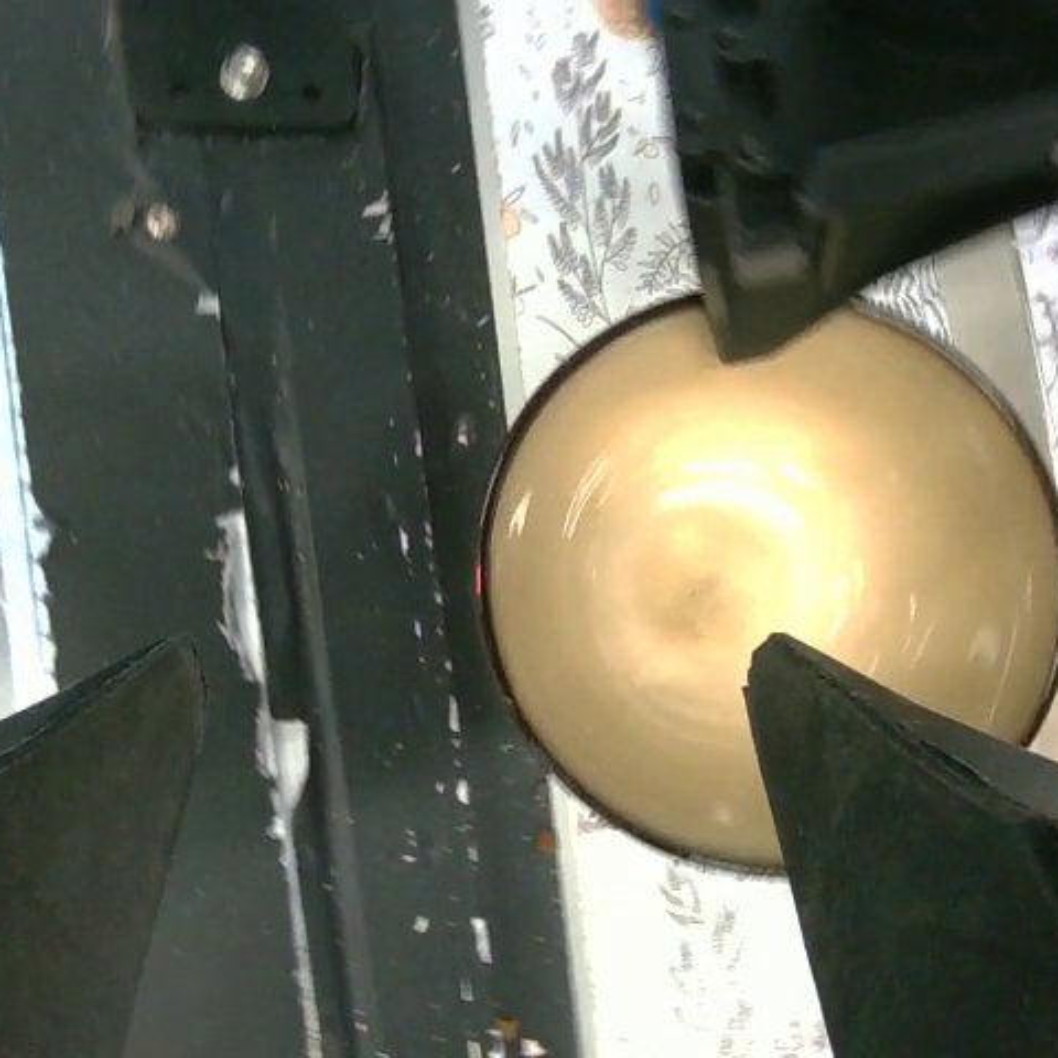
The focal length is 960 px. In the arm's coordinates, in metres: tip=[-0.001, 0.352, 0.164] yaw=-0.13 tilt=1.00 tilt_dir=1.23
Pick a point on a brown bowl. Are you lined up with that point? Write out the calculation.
Brown bowl: pixel (803, 494)
Where the gripper would land if it went straight down: (322, 645)
Error right in the picture ≈ 0.110 m
Error up in the picture ≈ 0.039 m
Picture right, in the arm's axes = (cos(yaw), sin(yaw)) = (cos(-0.13), sin(-0.13)) = (0.992, -0.130)
Picture up, in the arm's axes = (-sin(yaw), cos(yaw)) = (0.130, 0.992)
Move = error right × picture right + error up × picture up = 0.110 × (0.992, -0.130) + 0.039 × (0.130, 0.992) = (0.114, 0.024) m
New position = tip + move = (-0.001, 0.352) + (0.114, 0.024) = (0.113, 0.376) m
Length of the move = √(0.114² + 0.024²) = 0.116 m
Lined up (within 0.02 m)? 0.116 ≥ 0.02, so no
